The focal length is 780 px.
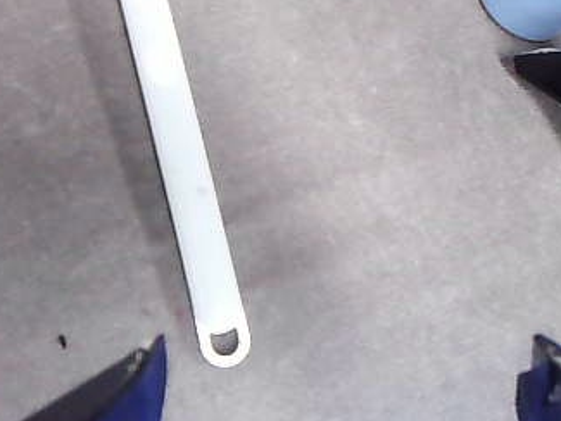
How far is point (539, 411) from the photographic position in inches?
4.15

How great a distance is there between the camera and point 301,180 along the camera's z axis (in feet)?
1.124

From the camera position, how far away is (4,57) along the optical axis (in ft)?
1.092

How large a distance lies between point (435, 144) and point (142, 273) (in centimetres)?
14.7

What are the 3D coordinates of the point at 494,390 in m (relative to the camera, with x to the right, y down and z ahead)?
(0.092, 0.077, 0.330)

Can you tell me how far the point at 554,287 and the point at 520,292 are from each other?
0.018 m

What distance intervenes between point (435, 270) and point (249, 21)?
5.60 inches

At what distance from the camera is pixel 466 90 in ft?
1.236

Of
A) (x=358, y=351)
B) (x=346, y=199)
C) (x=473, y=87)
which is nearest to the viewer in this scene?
(x=358, y=351)

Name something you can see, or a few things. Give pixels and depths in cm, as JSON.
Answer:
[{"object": "brush", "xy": [170, 121], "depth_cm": 32.0}]

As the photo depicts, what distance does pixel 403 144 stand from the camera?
36.0cm

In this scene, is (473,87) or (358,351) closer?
(358,351)

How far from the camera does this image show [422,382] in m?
0.324

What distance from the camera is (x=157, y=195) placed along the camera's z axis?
12.87 inches

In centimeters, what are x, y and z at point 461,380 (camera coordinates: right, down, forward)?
(7.7, 7.2, 32.8)

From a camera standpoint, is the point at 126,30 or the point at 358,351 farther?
the point at 126,30

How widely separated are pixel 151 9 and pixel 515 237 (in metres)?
0.190

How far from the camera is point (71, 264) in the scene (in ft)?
1.019
